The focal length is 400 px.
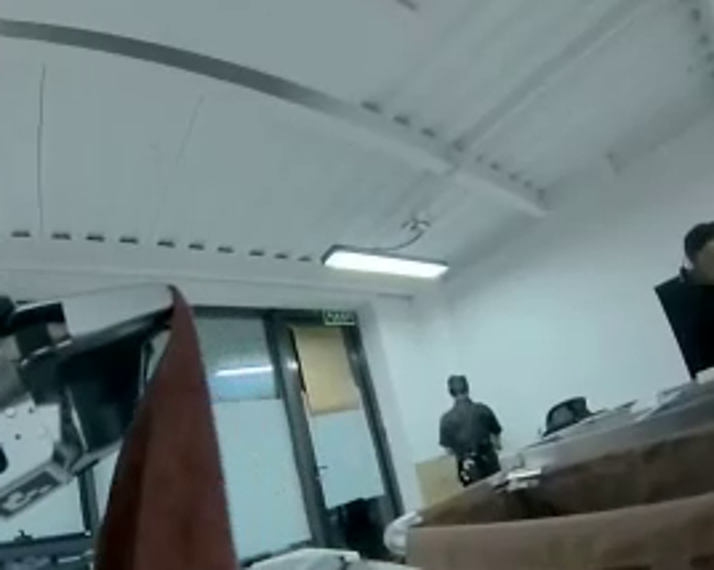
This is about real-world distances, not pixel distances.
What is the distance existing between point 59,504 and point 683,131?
5.506m

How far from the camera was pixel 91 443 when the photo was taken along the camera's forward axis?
8.99 inches

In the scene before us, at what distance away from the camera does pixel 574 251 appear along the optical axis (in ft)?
10.655

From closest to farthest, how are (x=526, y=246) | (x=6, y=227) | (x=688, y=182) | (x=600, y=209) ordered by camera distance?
(x=6, y=227), (x=688, y=182), (x=600, y=209), (x=526, y=246)

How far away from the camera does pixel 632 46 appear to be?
6.960 ft

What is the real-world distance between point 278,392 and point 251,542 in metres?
1.313

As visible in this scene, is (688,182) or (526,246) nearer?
(688,182)

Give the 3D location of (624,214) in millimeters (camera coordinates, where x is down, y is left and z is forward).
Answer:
(-629, -2156, 2964)

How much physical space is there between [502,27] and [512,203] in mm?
1427

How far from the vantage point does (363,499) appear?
3294 millimetres

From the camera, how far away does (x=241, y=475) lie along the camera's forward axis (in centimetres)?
298.0

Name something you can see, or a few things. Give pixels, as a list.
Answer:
- cloth [163,448]

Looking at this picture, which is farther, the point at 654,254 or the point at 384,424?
the point at 384,424

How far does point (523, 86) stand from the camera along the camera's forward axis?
2325 mm

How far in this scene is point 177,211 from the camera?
2624mm

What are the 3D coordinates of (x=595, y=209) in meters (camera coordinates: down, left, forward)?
(-0.685, -1.991, 3.145)

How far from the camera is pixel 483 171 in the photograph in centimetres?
283.0

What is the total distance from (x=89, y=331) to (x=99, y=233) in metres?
2.874
